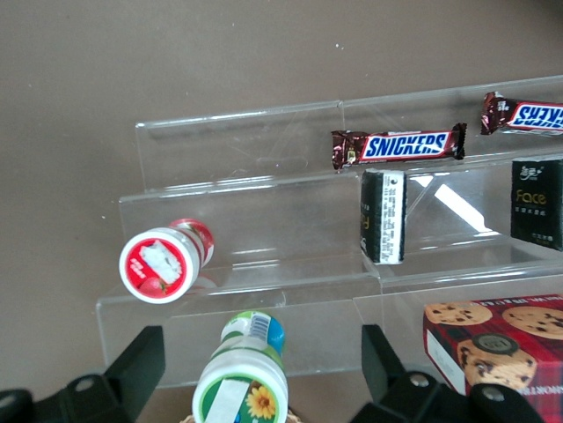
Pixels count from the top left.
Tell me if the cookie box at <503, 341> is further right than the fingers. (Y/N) Y
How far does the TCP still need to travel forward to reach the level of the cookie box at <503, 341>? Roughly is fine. 5 cm
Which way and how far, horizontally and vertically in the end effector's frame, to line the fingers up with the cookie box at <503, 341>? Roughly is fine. right 14 cm and down 3 cm
